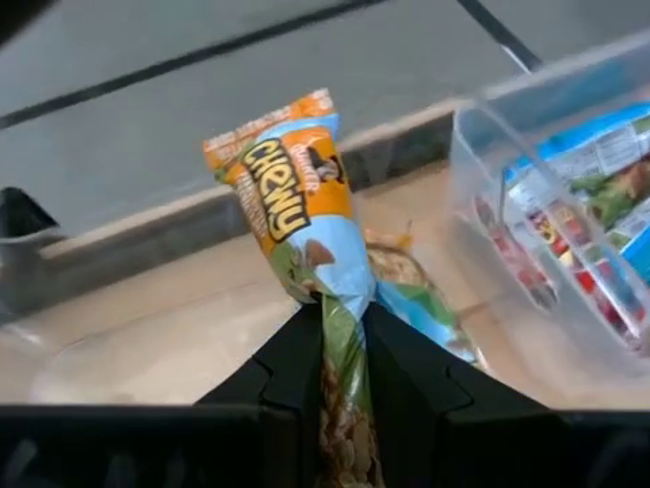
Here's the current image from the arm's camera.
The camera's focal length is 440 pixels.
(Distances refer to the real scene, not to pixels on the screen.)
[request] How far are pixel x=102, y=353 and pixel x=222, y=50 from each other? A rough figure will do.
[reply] 1718 mm
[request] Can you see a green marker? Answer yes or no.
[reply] no
